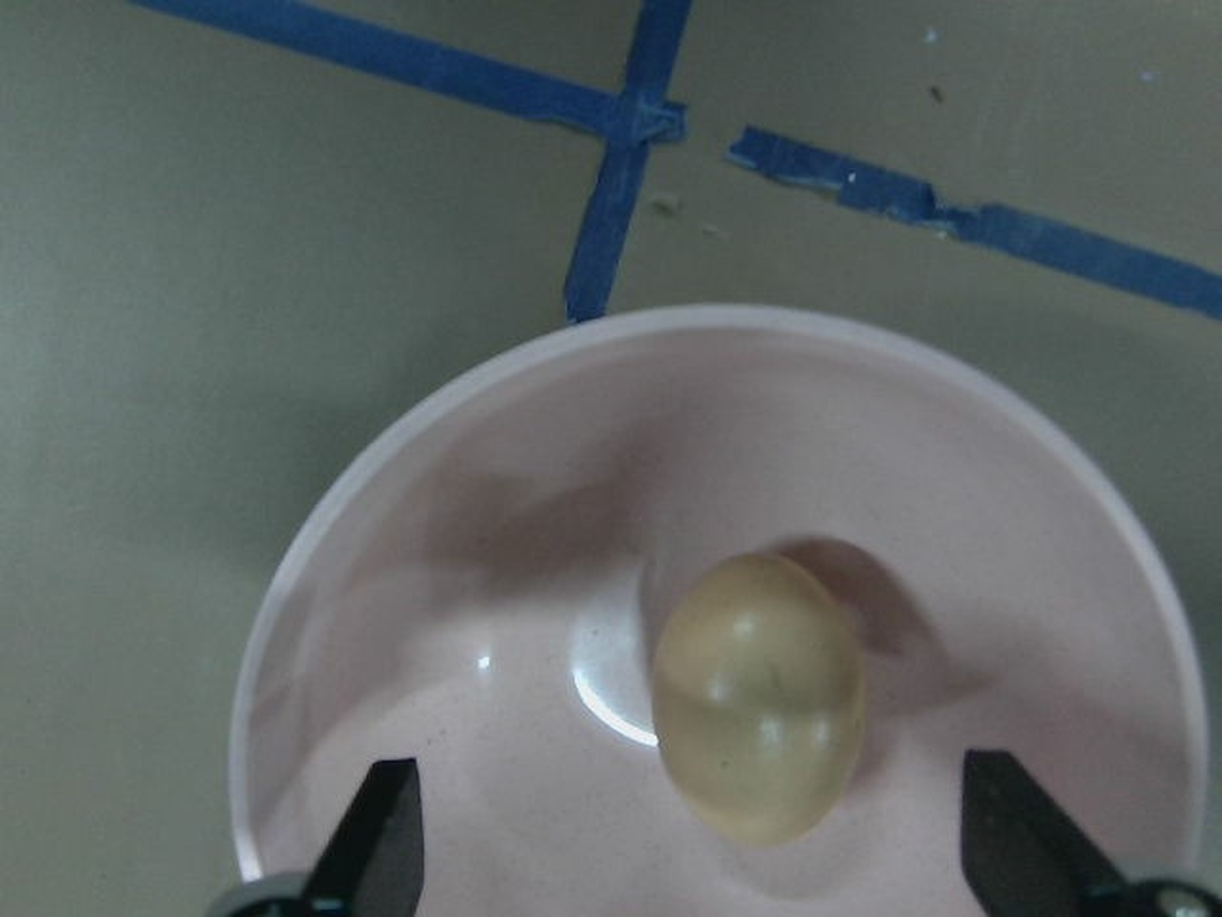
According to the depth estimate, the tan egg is 6.4 inches from the camera.
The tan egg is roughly 1.6 inches across.
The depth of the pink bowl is 6.3 inches.
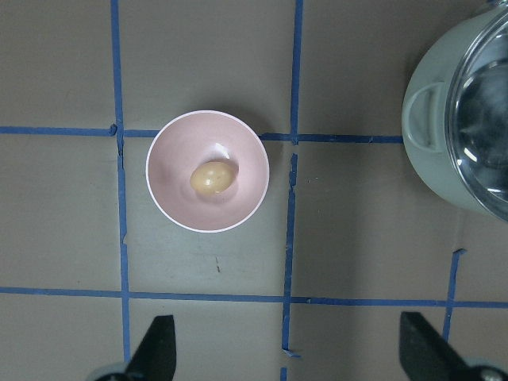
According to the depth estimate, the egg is 18.5 inches from the camera.
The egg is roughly 2.2 inches across.
